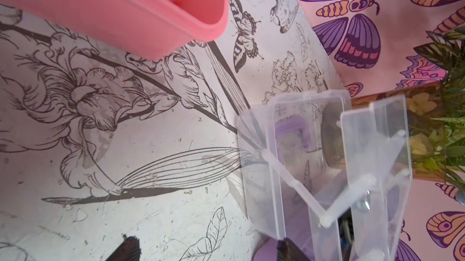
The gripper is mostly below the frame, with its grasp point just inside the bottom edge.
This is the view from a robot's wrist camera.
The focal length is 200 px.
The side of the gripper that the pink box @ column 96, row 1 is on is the left.
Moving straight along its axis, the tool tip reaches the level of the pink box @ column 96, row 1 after 4.9 centimetres.
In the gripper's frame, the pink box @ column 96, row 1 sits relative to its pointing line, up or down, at 10.1 centimetres up.
